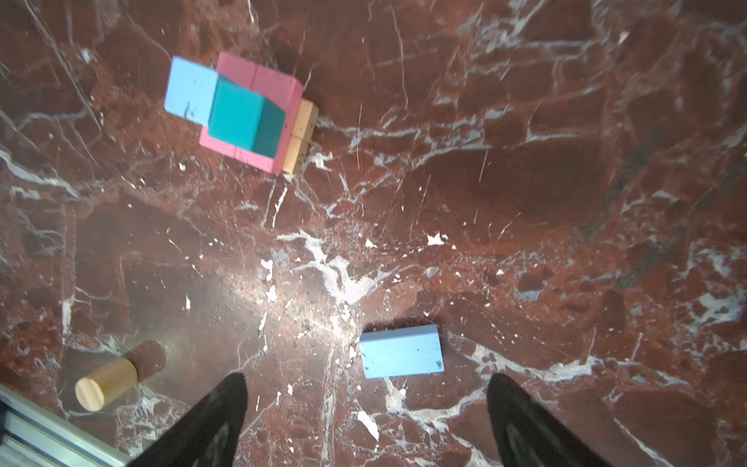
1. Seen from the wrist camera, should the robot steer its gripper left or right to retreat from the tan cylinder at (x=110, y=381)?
right
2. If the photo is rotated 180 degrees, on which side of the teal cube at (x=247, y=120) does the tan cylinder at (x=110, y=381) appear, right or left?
right
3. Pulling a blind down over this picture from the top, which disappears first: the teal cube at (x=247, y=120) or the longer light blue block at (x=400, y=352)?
the teal cube
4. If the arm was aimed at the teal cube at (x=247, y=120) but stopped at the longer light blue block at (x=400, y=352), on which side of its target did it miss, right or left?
right
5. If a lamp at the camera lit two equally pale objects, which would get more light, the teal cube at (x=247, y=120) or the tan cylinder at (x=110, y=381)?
the teal cube
